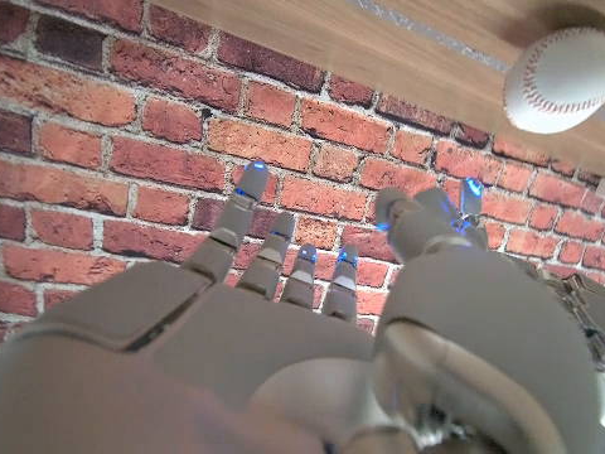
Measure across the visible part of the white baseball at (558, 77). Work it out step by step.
Real size ≈ 6.8 cm
Edge pixels: (539, 40), (581, 122)
Apparent size = sqrt((581 - 539)^2 + (122 - 40)^2) = 92 px
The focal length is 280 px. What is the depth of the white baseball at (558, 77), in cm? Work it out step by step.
Depth = focal length * real size / apparent size = 280 * 6.8 / 92 = 20.7 cm
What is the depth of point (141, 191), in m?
0.493
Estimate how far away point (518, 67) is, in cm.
23.2
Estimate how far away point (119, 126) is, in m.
0.459
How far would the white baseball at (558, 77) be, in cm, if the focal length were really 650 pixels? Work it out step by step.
Depth = focal length * real size / apparent size = 650 * 6.8 / 92 = 48.0 cm
